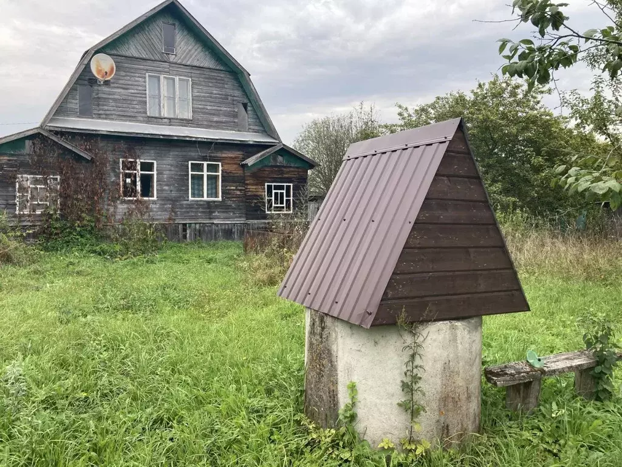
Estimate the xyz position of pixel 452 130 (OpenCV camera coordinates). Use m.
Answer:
(0.97, -0.70, 3.00)

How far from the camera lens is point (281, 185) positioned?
18938 mm

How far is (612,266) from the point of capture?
29.2ft

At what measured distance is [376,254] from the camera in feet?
9.74

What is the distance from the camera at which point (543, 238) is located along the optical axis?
10875 millimetres

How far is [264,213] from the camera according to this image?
1881 cm

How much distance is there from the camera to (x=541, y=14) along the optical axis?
2291 millimetres

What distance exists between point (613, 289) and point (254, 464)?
7.41 m

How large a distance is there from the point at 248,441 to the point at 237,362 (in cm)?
139

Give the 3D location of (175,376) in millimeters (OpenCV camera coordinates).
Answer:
(-1323, 1394, 4289)

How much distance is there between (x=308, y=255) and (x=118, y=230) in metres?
13.1

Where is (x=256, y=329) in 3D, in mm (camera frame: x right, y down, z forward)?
(-715, 1266, 5789)

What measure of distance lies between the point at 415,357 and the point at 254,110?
17.4 meters

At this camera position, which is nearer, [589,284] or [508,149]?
[589,284]

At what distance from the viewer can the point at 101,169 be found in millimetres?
15383

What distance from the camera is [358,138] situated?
28422 millimetres

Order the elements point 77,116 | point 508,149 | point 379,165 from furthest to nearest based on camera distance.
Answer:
point 508,149 → point 77,116 → point 379,165

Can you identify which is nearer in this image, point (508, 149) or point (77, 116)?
point (77, 116)

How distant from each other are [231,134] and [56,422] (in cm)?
1564

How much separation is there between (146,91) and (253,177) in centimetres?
522

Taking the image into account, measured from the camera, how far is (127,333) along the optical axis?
543cm

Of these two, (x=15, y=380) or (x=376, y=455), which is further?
(x=15, y=380)

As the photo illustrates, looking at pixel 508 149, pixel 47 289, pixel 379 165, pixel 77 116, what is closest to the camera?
pixel 379 165
